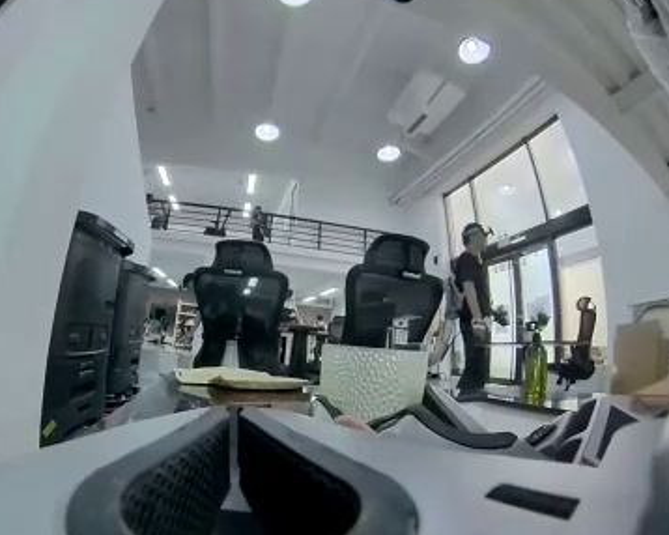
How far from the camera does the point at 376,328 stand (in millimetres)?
1286

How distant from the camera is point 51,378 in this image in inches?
23.49

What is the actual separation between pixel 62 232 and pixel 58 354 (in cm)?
52.1

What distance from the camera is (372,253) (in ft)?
4.300

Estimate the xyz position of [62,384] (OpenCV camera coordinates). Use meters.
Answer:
(-0.949, 0.448, 0.660)

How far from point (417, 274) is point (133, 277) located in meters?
1.684

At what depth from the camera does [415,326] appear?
1.401 metres

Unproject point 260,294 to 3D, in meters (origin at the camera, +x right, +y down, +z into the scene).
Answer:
(-0.364, 0.138, 1.385)

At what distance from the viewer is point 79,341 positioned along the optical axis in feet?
2.527

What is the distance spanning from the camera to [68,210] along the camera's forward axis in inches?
19.46

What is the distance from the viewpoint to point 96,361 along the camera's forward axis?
90.2cm

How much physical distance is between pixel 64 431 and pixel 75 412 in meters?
0.098

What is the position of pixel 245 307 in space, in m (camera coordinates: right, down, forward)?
(-0.446, 0.210, 1.390)

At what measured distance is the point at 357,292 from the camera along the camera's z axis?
124.7 cm

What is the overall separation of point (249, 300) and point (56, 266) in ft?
3.155

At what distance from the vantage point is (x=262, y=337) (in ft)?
4.667
